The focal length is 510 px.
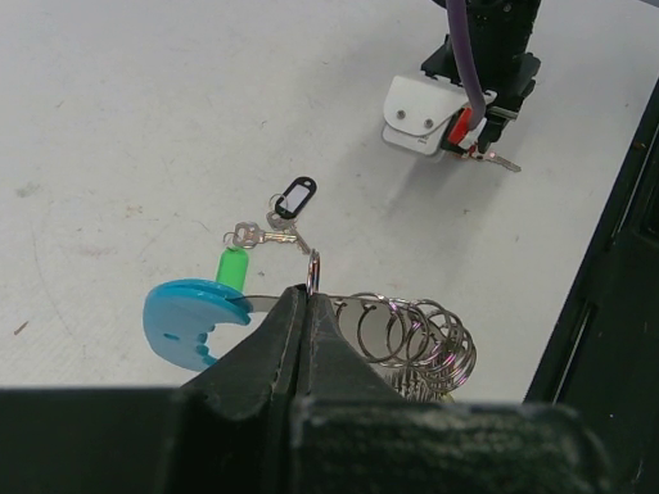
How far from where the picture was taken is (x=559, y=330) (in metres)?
0.41

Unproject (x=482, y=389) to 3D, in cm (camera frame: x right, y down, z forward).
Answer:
(11.4, 10.7, 37.8)

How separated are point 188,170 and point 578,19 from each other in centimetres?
49.5

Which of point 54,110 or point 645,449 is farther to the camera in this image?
point 54,110

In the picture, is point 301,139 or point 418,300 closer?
point 418,300

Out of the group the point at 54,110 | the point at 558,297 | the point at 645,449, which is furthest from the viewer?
the point at 54,110

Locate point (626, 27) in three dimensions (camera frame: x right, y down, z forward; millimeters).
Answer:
(356, -264, 601)

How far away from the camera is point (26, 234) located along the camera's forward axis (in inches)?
16.39

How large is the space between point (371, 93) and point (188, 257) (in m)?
0.25

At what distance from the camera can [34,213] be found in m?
0.43

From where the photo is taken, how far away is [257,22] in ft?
1.85

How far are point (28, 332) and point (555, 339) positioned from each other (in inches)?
16.07

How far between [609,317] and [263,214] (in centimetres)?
30.1

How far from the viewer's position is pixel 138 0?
570 millimetres

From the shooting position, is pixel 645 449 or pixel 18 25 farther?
pixel 18 25

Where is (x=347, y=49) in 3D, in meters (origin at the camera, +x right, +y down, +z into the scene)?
(0.020, -0.216, 0.550)

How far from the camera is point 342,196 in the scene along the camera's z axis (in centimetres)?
45.4

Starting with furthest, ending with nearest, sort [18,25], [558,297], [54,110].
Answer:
[18,25] > [54,110] > [558,297]

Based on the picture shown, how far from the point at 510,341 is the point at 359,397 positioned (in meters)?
0.35

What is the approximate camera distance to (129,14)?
55.8 cm

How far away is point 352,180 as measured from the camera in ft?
1.52

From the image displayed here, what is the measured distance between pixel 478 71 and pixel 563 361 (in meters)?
0.23

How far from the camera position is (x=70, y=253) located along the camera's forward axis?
0.41 metres
